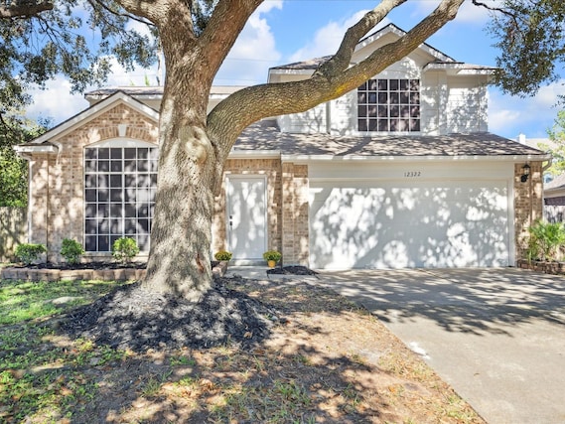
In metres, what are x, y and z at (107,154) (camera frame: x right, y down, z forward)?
(-4.74, -1.56, 10.49)

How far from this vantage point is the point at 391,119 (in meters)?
11.8

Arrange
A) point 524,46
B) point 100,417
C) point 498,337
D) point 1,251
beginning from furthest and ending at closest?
point 1,251 → point 524,46 → point 498,337 → point 100,417

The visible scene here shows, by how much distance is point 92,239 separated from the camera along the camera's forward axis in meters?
10.3

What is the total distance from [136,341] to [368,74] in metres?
4.44

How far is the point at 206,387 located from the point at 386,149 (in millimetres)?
8840

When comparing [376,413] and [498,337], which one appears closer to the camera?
[376,413]

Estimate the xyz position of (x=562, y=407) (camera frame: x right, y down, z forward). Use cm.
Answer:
(217, 152, 300)

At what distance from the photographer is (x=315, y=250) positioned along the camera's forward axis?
10.4m

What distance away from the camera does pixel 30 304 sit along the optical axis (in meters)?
5.80

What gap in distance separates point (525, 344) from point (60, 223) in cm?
1056

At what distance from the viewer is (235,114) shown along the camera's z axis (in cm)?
516

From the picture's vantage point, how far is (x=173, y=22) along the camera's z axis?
497 cm

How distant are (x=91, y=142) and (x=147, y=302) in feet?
25.1

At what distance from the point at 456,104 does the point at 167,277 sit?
10.9 metres

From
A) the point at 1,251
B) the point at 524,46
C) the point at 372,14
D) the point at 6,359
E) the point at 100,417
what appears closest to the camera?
the point at 100,417

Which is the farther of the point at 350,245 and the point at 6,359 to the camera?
the point at 350,245

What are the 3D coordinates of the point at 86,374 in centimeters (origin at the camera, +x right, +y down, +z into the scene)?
(-161, 134, 318)

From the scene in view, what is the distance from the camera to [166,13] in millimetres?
4963

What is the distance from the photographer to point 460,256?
1069 cm

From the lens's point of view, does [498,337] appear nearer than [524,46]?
Yes

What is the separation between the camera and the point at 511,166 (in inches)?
417

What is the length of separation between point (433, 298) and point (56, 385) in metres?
5.77
